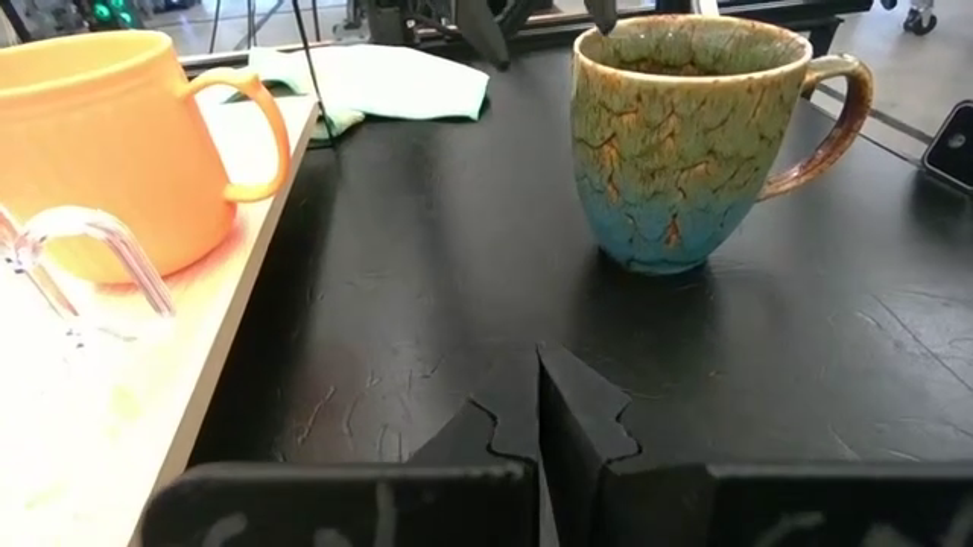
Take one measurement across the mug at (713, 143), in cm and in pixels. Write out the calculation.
Real span ≈ 13.4 cm
Edge pixels: (572, 143), (852, 143)
Apparent span = 852 − 572 = 280 px
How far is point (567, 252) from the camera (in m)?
0.288
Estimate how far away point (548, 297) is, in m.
0.260
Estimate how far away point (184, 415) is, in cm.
16.6
